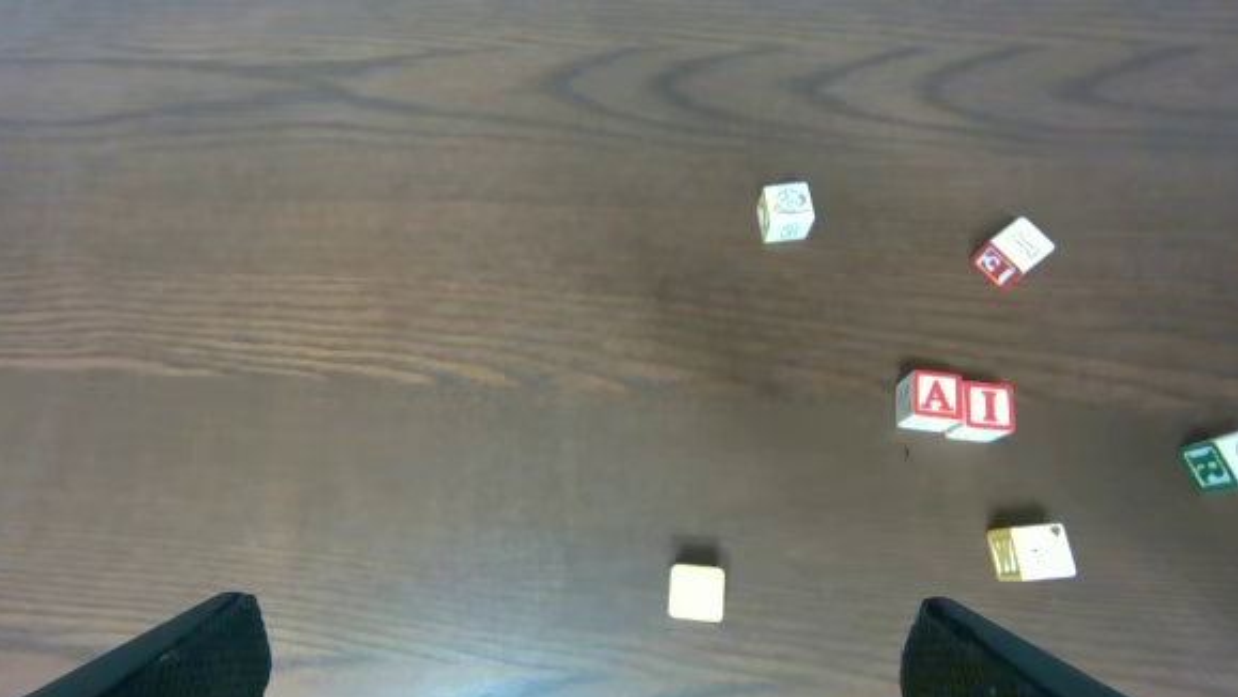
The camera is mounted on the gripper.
Within the frame, could more equal-width items be lined up side by side to the left of the red-and-white block at pixel (931, 388) than to its right?
A) no
B) yes
B)
If the photo were read like a map with north at the top, which of the red-and-white block at pixel (931, 388) or the cube at pixel (783, 202) would be further north?
A) the red-and-white block
B) the cube
B)
